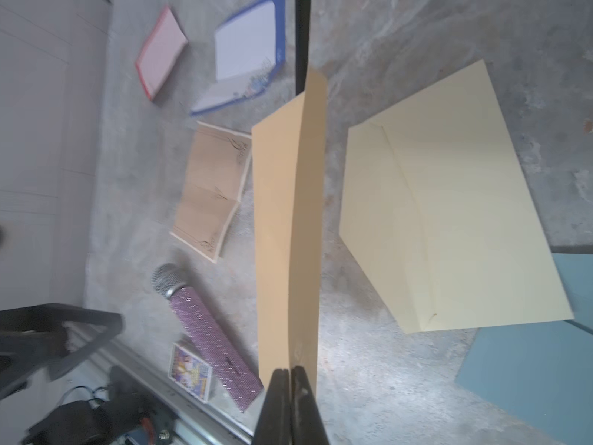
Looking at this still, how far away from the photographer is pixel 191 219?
41.4cm

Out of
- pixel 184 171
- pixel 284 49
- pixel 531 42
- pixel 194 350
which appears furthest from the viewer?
pixel 184 171

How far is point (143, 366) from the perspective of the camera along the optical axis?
45.6 centimetres

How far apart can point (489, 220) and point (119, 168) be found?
0.632 m

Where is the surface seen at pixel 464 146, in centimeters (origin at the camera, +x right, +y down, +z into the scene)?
(16.4, -6.8, 25.4)

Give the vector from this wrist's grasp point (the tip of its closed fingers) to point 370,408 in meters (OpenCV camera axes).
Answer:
(0.086, 0.142, 0.184)

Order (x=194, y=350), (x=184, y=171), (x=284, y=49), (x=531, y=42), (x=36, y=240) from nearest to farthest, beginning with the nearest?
1. (x=531, y=42)
2. (x=284, y=49)
3. (x=194, y=350)
4. (x=184, y=171)
5. (x=36, y=240)

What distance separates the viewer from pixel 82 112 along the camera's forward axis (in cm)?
56.7

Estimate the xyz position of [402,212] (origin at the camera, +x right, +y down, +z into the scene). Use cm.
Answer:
(11.3, -0.9, 27.5)

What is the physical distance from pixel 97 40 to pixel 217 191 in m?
0.508

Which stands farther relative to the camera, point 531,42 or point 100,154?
point 100,154

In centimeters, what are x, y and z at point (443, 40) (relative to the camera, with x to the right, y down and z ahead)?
(14.8, -17.0, 26.9)

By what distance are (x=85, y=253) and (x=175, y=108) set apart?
45.2 centimetres

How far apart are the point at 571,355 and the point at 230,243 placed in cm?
37.7

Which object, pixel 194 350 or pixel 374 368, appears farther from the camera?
pixel 194 350

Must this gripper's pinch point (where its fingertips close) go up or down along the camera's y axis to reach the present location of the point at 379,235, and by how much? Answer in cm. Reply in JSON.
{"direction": "up", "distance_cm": 4.1}

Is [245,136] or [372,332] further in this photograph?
[245,136]

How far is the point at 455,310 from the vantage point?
247 mm

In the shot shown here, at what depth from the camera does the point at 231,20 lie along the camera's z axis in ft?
1.292

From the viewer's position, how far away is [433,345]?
254 mm

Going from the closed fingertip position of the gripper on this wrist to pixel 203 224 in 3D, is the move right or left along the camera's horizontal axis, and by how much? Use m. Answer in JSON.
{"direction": "left", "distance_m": 0.150}

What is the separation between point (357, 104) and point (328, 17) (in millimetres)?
115

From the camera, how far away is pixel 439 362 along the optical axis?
251 mm

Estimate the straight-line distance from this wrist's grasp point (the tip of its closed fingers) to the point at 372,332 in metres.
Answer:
0.217

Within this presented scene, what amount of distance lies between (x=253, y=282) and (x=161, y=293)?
0.497ft

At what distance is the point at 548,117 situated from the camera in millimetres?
230

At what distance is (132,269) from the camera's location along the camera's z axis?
485 mm
